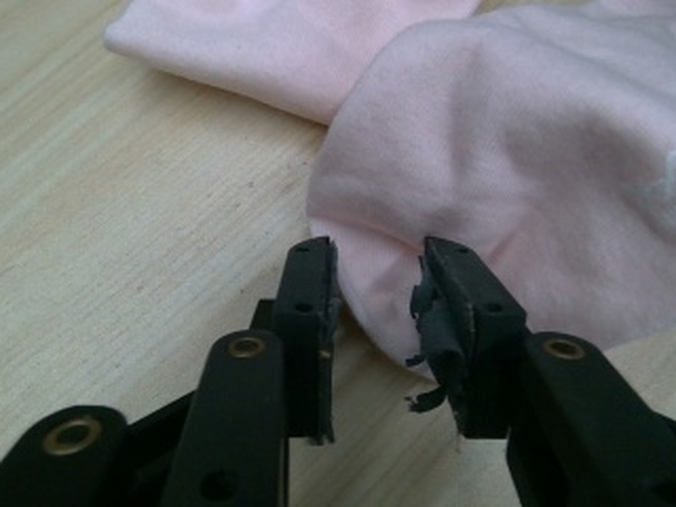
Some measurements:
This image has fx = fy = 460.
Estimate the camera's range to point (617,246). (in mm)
Maybe 96 millimeters.
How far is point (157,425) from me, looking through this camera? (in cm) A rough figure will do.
7 centimeters or so.
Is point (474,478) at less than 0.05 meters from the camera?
No.
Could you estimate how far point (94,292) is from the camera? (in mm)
116 millimeters.
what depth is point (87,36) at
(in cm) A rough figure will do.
Roughly 14 centimeters.
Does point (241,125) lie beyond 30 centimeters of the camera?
No.
